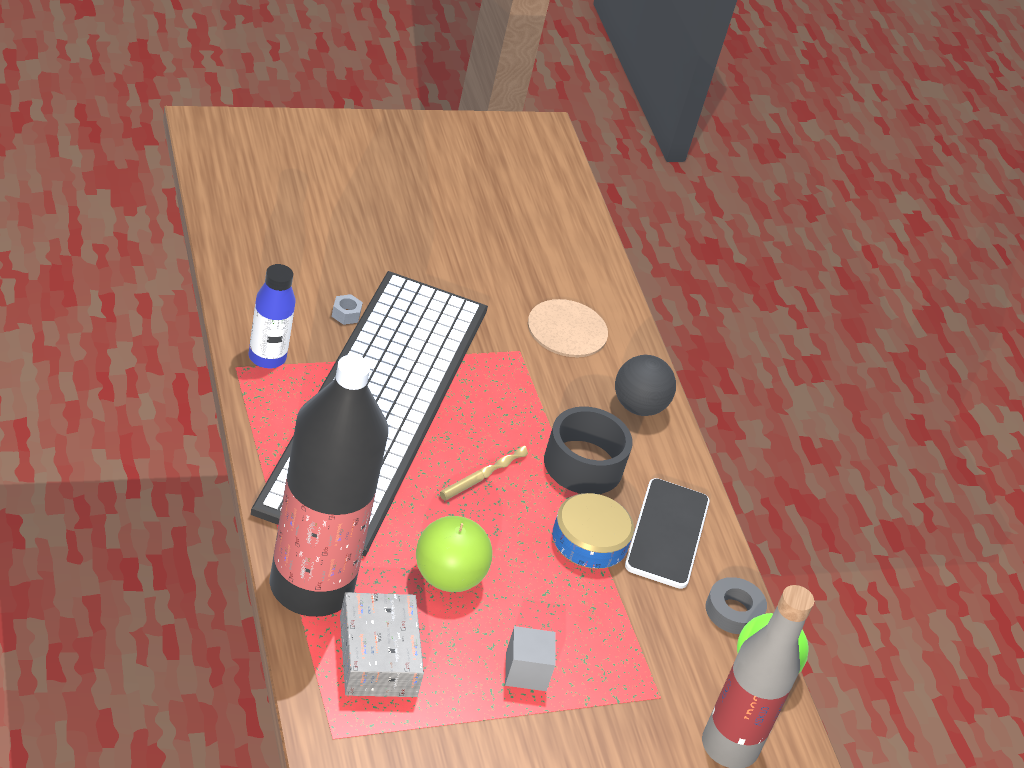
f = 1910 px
Give the depth of the bottle at (273, 318) relative to the camera. No need to be exact.
That's 2.1 m.
From the camera's point of view, which is nearer: the spot at (634, 376) or the spot at (945, 93)?
The closer one is the spot at (634, 376).
What's the z-distance of the spot at (674, 537) from the camera? No need to be exact.
About 2.1 m.
